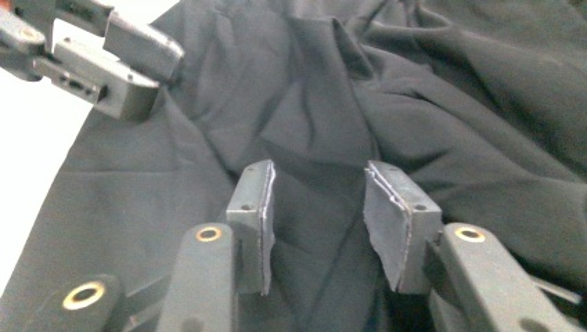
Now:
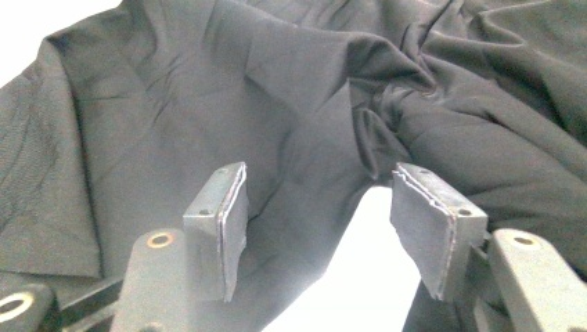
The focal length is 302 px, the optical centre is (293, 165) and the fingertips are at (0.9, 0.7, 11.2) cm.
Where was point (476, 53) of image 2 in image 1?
[409, 39]
